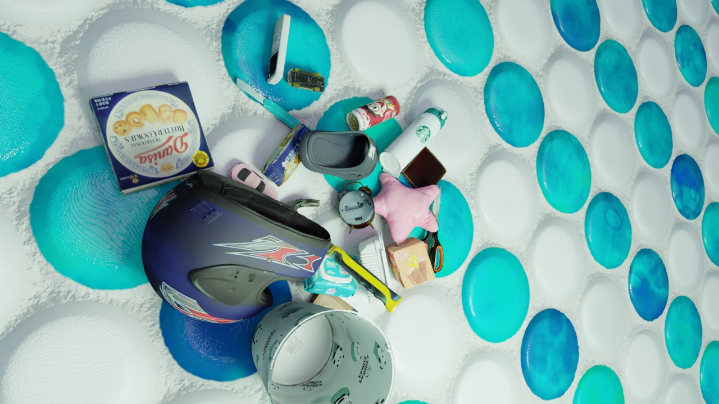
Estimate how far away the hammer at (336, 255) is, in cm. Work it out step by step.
Edge pixels: (297, 199), (393, 310)
Actual span across the view: about 31.3 cm
Span in pixels = sqrt((393 - 297)^2 + (310 - 199)^2) = 147 px
Focal length: about 520 px
Depth = focal length * actual span / span in pixels = 520 * 31.3 / 147 = 110.7 cm
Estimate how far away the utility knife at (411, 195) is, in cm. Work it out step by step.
Edge pixels: (379, 179), (441, 191)
Actual span across the view: about 16.1 cm
Span in pixels = sqrt((441 - 379)^2 + (191 - 179)^2) = 63 px
Depth = focal length * actual span / span in pixels = 520 * 16.1 / 63 = 132.9 cm
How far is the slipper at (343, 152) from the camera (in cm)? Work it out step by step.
Edge pixels: (299, 154), (378, 156)
Actual span across the view: about 17.6 cm
Span in pixels = sqrt((378 - 299)^2 + (156 - 154)^2) = 79 px
Depth = focal length * actual span / span in pixels = 520 * 17.6 / 79 = 115.8 cm
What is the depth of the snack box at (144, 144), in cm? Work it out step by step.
Edge pixels: (136, 90), (165, 183)
Actual span across the view: about 18.6 cm
Span in pixels = sqrt((165 - 136)^2 + (183 - 90)^2) = 97 px
Depth = focal length * actual span / span in pixels = 520 * 18.6 / 97 = 99.7 cm
